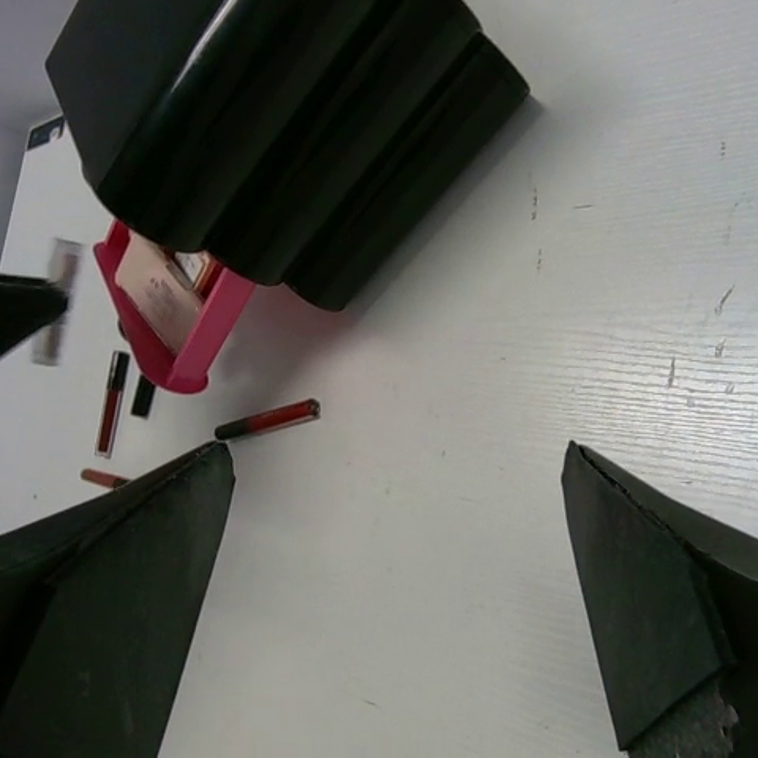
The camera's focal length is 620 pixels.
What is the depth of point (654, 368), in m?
0.317
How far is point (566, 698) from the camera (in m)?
0.311
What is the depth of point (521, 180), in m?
0.384
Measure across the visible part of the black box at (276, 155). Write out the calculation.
Real size ≈ 22.2 cm
Opposite edges: (79, 155), (476, 155)
Apparent size = 476 - 79 = 397 px
